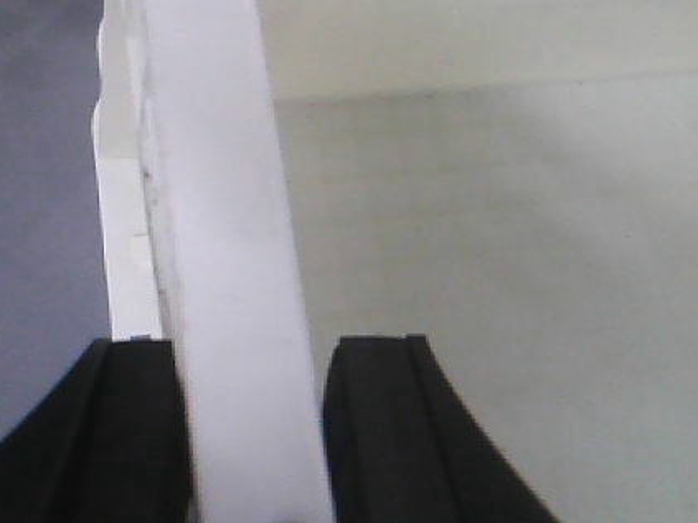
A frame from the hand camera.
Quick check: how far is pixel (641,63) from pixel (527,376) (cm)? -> 15.3cm
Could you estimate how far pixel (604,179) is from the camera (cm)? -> 37.7cm
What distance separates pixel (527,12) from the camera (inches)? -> 12.7in
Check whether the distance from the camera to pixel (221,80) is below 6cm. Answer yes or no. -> no
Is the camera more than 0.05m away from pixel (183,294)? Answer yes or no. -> yes
